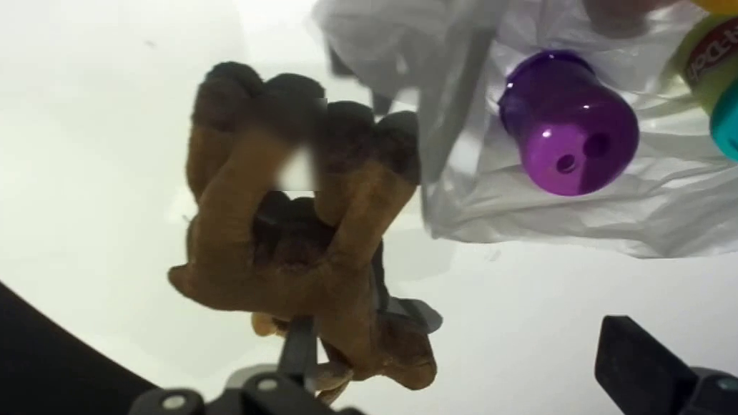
(1) Guess the length of the purple cup at <566, 129>. In cm, please.
Solution: 6.7
(2) what is distance of the purple cup at <566, 129> to the camera
In cm, please.
Solution: 20.8
